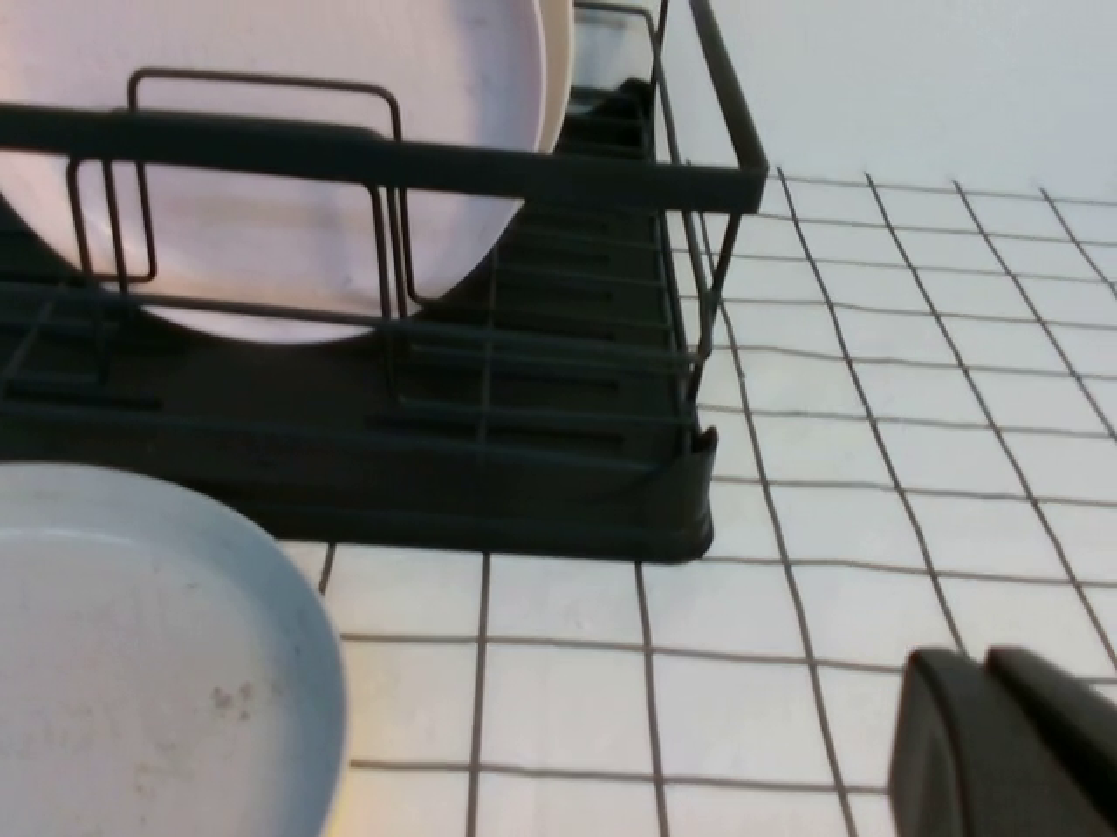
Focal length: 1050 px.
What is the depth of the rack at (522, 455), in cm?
37.4
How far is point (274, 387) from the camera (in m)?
0.386
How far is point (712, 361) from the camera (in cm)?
45.9
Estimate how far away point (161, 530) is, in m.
0.333
